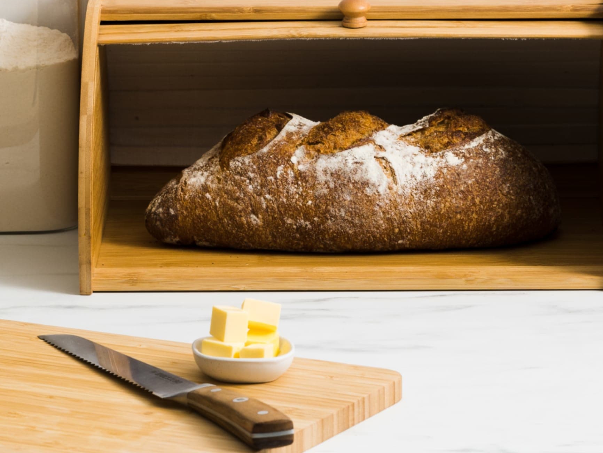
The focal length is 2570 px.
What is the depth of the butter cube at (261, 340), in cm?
176.1
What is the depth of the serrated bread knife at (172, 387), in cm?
171.6
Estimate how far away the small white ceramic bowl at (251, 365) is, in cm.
174.8
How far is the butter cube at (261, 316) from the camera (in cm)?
176.3
